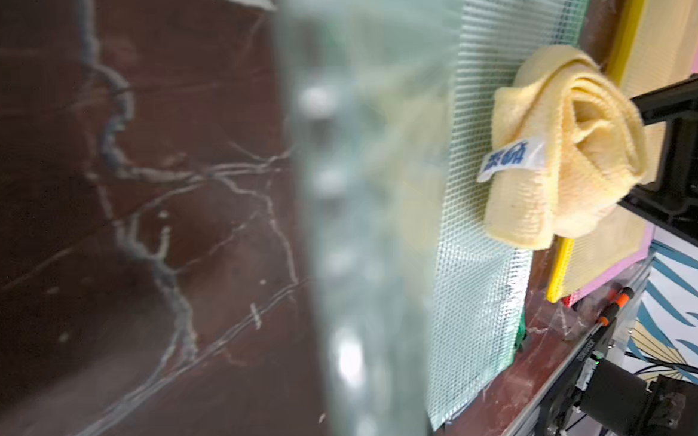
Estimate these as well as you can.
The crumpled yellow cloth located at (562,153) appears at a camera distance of 14.3 centimeters.
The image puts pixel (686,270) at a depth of 59.5 centimeters.
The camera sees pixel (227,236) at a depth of 10.8 centimeters.
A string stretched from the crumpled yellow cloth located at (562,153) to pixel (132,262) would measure 14.1 centimeters.
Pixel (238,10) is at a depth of 9.0 centimeters.
